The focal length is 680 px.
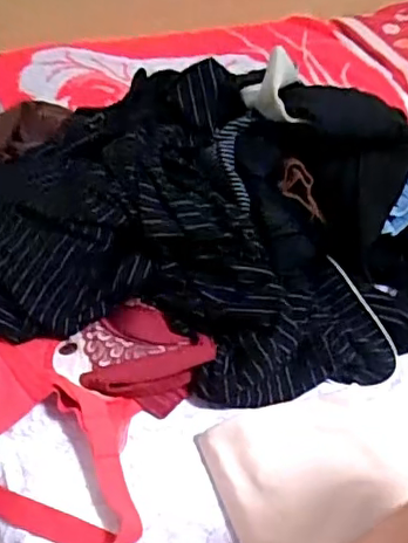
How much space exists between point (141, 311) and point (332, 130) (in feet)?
0.890

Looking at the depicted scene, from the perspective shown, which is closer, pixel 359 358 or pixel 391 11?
pixel 359 358

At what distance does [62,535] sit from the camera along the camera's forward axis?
1.773 feet

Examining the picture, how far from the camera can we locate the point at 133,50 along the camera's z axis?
1.088m

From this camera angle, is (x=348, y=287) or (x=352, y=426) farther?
(x=348, y=287)

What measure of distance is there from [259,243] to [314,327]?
10.1 centimetres

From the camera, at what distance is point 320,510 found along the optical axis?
55.1cm

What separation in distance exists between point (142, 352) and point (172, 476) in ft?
0.430

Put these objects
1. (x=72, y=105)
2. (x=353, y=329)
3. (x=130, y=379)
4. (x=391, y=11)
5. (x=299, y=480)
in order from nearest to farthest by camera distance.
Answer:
(x=299, y=480), (x=130, y=379), (x=353, y=329), (x=72, y=105), (x=391, y=11)

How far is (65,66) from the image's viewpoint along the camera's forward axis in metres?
1.007

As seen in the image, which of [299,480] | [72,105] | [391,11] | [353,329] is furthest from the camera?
[391,11]

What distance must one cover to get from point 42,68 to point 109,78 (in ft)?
0.318

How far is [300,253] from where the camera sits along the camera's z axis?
2.322ft

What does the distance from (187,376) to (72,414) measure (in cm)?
11.9

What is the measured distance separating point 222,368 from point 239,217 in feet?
0.498

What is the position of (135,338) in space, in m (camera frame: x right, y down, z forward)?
(-0.070, 0.069, 0.681)

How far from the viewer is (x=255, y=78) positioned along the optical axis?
84.3 cm

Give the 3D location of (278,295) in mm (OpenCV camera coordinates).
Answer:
(73, 25, 670)

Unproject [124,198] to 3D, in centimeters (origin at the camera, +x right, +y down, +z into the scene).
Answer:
(-7.7, -7.0, 66.4)

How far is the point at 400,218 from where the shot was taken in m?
0.793

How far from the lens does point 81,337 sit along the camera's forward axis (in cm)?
67.9

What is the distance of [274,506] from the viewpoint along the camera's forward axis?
1.795 ft

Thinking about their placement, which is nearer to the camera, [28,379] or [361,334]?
[28,379]
